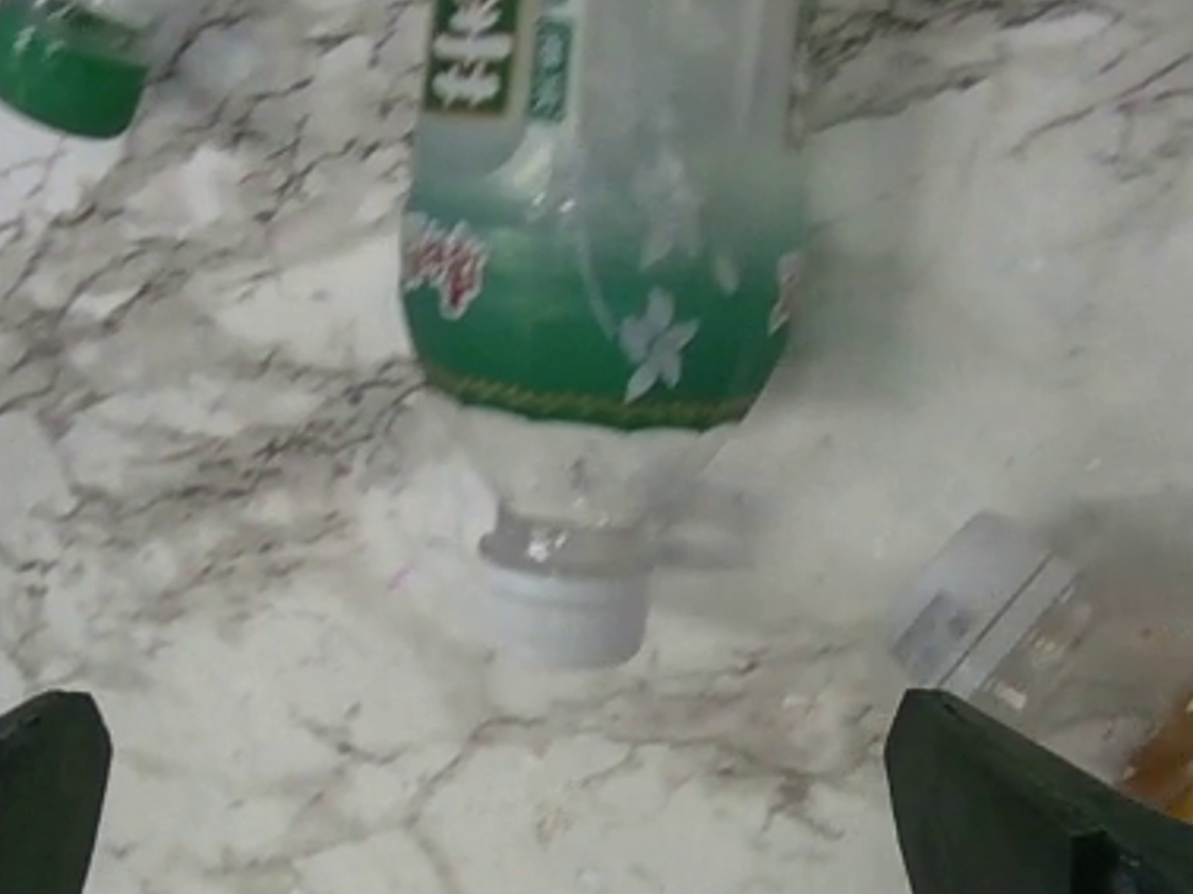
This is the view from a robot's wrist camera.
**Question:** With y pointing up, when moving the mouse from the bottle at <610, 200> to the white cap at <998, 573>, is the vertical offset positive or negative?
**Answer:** Negative

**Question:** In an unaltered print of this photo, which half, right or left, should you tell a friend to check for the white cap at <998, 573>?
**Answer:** Right

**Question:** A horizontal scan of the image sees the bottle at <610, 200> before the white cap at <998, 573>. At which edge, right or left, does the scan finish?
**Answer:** Right

